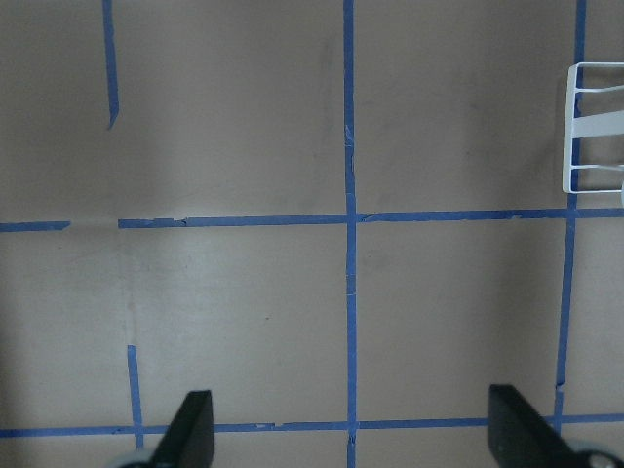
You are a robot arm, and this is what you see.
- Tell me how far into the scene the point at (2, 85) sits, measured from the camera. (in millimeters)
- About 467 mm.
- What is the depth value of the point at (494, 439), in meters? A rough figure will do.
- About 0.14 m.
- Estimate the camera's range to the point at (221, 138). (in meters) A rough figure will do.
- About 0.48 m.
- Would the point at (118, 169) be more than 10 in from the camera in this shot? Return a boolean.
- True
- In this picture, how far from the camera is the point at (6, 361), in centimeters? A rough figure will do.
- About 51 cm.
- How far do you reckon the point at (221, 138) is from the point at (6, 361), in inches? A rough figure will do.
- About 14 in.
